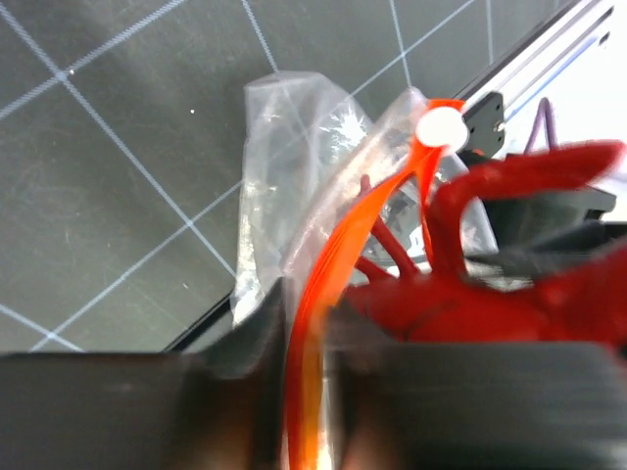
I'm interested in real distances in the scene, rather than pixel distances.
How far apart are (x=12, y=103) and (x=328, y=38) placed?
7.28 inches

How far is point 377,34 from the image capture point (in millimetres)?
279

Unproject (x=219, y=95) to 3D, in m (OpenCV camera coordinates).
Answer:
(-0.057, -0.086, 0.233)

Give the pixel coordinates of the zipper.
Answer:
(338, 249)

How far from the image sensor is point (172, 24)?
0.20 meters

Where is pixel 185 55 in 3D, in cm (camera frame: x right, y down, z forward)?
(-7.1, -10.1, 21.2)

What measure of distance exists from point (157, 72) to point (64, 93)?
4.7cm

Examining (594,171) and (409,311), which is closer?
(594,171)

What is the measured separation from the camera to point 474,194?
0.12m

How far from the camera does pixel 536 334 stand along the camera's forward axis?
0.11 meters

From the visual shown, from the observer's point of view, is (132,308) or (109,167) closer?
(109,167)

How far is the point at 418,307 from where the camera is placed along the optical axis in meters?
0.13

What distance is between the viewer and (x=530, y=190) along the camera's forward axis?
11.7 cm

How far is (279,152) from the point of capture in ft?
0.93

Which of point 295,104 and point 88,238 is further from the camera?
point 295,104

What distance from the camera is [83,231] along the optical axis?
22.1 cm

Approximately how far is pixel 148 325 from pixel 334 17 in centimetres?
24.9

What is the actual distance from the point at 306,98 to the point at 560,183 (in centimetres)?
19.7
